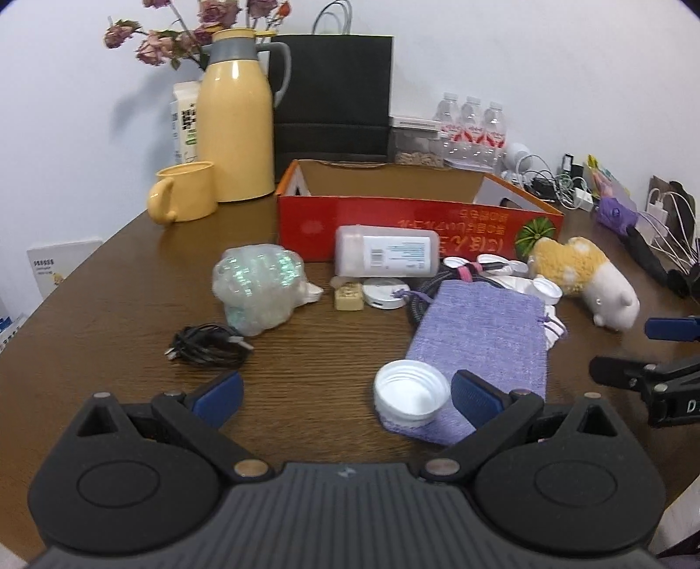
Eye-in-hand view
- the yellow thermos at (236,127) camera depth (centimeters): 45.7
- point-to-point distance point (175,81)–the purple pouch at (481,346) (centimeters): 84.9
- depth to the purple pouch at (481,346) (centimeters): 20.4
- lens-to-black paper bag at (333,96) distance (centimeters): 57.3
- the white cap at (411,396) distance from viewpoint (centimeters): 16.2
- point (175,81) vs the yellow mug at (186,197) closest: yellow mug at (186,197)
